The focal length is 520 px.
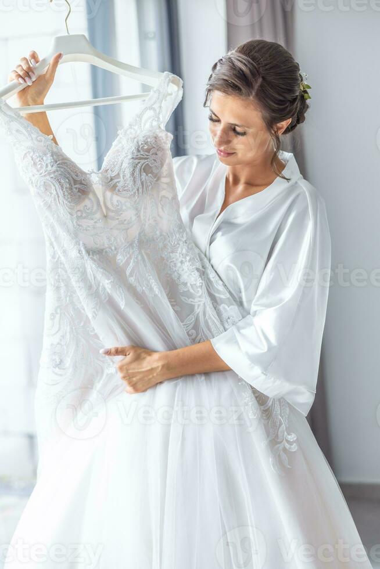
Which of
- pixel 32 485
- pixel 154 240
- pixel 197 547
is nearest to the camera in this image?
pixel 197 547

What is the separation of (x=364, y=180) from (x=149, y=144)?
1.01 meters

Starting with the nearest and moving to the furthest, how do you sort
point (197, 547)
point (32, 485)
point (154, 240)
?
1. point (197, 547)
2. point (154, 240)
3. point (32, 485)

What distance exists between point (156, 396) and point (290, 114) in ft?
2.33

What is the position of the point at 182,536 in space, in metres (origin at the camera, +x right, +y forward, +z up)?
(-0.01, 0.97, -0.47)

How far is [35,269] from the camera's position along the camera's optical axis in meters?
1.71

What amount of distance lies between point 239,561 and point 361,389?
1113mm

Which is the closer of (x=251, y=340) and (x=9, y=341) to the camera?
(x=251, y=340)

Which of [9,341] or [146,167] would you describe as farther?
[9,341]

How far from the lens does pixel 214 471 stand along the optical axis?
1024mm

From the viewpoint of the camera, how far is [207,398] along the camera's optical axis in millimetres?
1106

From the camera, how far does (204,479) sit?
3.35 feet

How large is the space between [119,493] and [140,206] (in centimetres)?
58

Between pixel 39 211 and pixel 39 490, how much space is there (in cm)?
58

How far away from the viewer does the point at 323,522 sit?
3.60 ft

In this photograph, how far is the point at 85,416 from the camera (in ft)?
3.73

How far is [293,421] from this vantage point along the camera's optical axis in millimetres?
1181

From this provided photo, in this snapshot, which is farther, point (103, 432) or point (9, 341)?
point (9, 341)

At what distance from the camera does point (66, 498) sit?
104cm

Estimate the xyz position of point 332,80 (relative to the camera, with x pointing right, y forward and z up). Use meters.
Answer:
(0.49, 1.78, 0.70)

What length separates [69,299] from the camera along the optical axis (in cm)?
111

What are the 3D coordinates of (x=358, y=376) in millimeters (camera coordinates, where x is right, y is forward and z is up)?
(629, 1948, -344)

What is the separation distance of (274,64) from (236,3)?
31.0 inches
